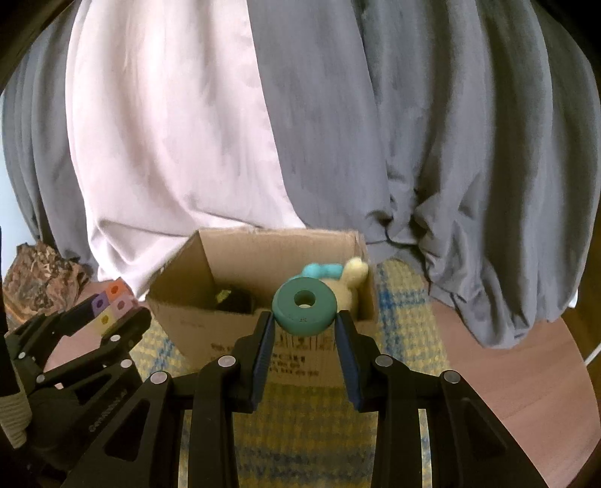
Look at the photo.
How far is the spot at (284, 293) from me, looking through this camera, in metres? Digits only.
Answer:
0.123
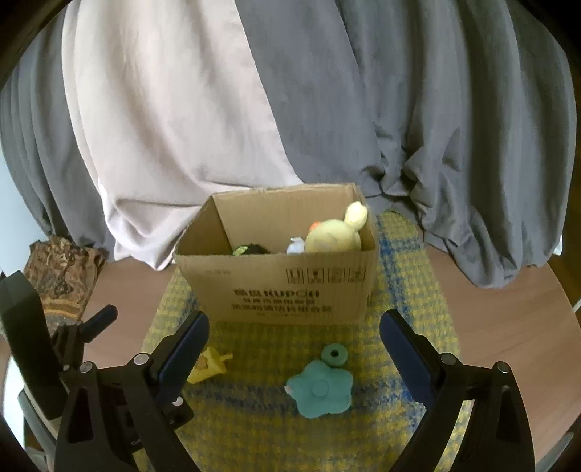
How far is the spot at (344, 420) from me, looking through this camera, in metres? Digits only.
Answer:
0.206
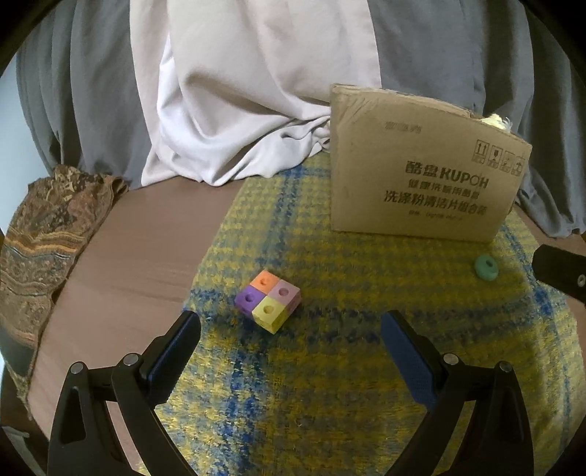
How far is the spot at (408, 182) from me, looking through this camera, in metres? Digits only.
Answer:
0.187
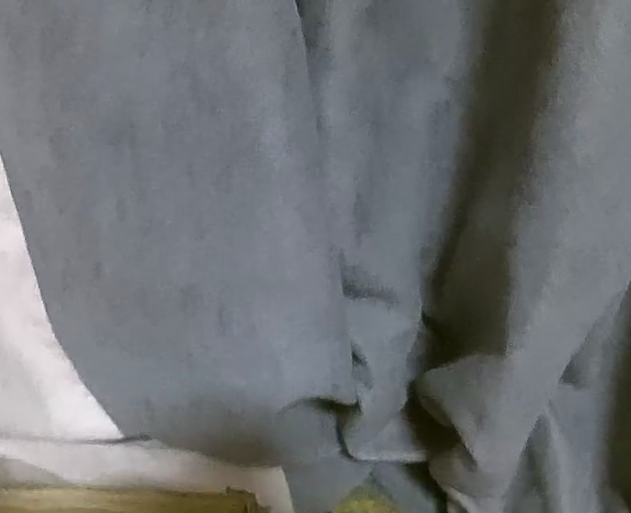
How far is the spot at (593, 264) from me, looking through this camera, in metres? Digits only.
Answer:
0.237
